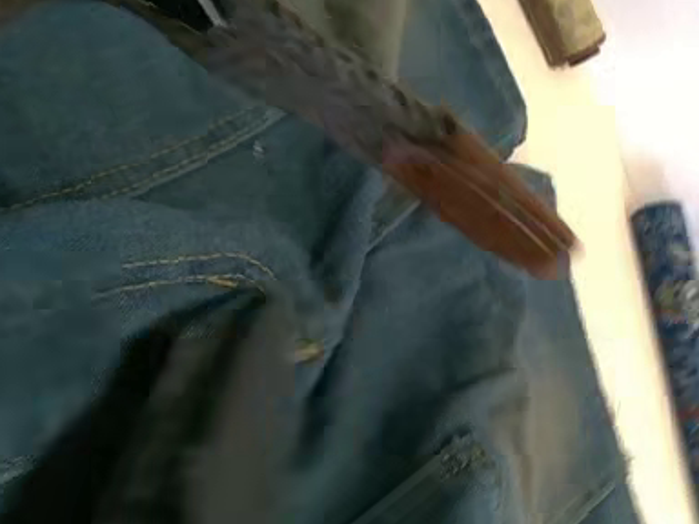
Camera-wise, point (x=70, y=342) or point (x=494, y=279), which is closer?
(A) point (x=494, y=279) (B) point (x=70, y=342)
B
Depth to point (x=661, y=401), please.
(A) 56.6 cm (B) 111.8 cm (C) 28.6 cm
A
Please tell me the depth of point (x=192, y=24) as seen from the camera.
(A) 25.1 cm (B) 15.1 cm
B
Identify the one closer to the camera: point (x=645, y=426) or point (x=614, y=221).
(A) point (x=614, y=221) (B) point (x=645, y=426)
B
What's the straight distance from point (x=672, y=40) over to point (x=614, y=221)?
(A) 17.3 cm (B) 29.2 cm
A
